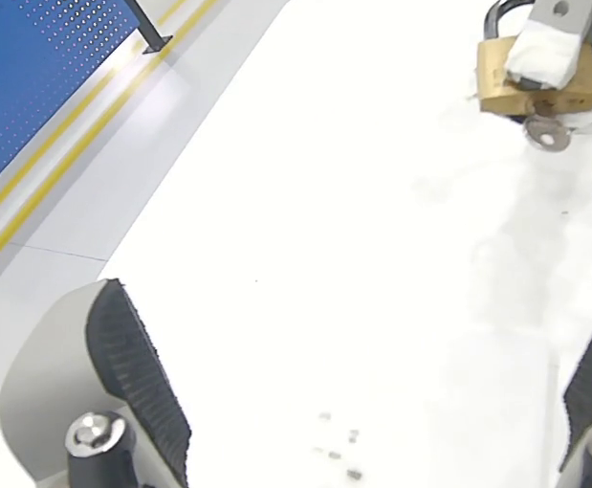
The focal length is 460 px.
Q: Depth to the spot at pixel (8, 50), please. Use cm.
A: 204.3 cm.
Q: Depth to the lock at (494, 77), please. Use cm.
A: 17.2 cm.
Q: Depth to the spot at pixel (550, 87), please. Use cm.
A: 15.6 cm.
